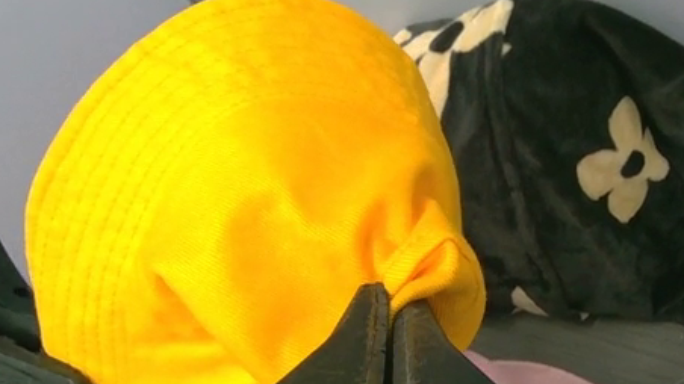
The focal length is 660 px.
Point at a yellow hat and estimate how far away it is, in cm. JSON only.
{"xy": [247, 183], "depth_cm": 17.0}
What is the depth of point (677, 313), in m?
0.605
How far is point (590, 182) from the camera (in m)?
0.532
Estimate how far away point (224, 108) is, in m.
0.179
